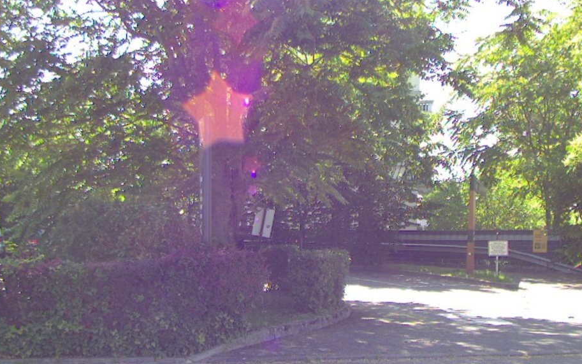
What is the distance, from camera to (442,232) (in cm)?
2780

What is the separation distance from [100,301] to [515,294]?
11.7 meters

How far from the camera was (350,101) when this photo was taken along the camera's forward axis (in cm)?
851

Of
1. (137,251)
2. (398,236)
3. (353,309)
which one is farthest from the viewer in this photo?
(398,236)

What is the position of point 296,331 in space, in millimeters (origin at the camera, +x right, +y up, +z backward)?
(68, -1965, -8431)

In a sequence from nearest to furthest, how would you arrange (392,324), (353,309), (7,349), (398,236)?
(7,349), (392,324), (353,309), (398,236)

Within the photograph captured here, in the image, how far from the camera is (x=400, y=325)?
949cm

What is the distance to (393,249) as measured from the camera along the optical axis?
2832 centimetres

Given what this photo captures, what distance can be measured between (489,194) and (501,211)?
103cm

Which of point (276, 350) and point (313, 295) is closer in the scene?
point (276, 350)

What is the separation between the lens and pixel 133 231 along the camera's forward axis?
7.34m

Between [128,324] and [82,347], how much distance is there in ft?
1.77

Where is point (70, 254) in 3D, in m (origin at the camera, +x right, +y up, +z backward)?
(-2.60, -0.82, -7.22)

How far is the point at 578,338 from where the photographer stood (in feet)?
28.4

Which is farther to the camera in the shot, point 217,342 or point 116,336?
point 217,342

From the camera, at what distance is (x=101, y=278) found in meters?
6.59

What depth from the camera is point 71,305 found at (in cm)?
651

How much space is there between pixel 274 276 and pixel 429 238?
51.9 ft

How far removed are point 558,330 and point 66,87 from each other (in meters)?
7.90

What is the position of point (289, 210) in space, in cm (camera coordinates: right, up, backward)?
(-7, -111, -2487)

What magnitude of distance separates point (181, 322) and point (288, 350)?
1.32 metres

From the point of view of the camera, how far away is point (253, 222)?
13628 mm

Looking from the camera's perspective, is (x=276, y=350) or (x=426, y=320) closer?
(x=276, y=350)
